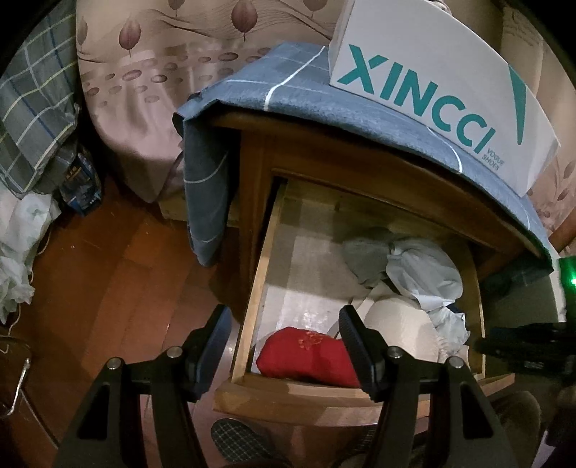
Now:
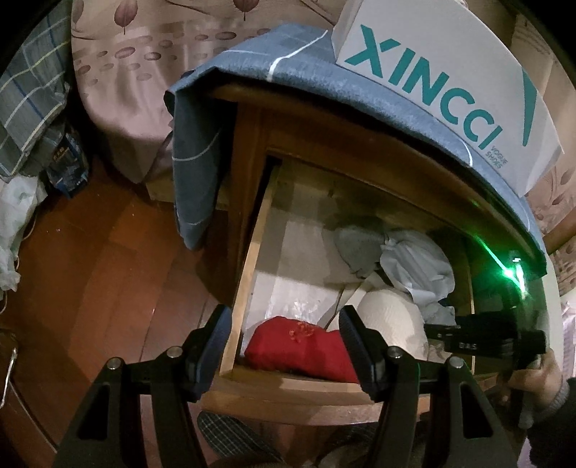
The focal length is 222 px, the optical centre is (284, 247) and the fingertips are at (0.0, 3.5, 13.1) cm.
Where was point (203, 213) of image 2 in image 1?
[215, 230]
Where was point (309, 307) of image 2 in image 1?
[319, 318]
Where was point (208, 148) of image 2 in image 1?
[216, 171]
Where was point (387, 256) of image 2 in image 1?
[393, 265]
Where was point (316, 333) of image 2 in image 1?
[325, 341]
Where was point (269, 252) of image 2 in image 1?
[279, 266]
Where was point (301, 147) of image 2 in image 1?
[303, 166]
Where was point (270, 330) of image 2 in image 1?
[280, 340]
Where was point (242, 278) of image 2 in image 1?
[252, 291]
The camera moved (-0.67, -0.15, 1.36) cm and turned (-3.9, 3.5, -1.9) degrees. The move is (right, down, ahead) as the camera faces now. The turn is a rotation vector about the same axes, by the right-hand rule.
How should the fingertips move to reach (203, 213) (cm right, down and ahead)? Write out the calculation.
Match in image 1: (215, 230)
Lens distortion: small
Corrected for the turn = (215, 230) rotated by (3.9, -3.5, 1.9) degrees = (200, 212)
Shift in x = 200 - 203 = -3 px, too small to triangulate
Depth: about 27.1 cm
Right of the camera: about -10.5 cm
Down from the camera: about -4.4 cm
Offset = (right, down, depth) - fingertips = (-10.5, -4.4, 27.1) - (0.0, 3.5, 13.1) = (-10.5, -7.9, 14.0) cm
Would the fingertips close on that exact spot? no
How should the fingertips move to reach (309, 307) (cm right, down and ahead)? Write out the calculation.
Match in image 1: (319, 318)
Lens distortion: small
Corrected for the turn = (319, 318) rotated by (3.9, -3.5, 1.9) degrees = (303, 302)
Shift in x = 303 - 309 = -6 px, too small to triangulate
Depth: about 28.2 cm
Right of the camera: about 3.3 cm
Down from the camera: about 7.8 cm
Offset = (right, down, depth) - fingertips = (3.3, 7.8, 28.2) - (0.0, 3.5, 13.1) = (3.3, 4.3, 15.1) cm
Would the fingertips close on that exact spot? no
